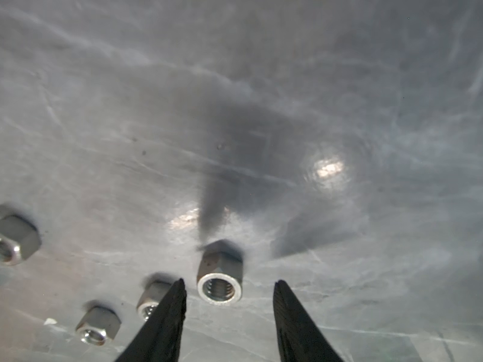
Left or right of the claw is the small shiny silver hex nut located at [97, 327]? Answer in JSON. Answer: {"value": "left"}
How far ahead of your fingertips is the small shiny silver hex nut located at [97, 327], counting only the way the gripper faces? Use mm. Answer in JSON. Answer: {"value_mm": 19}
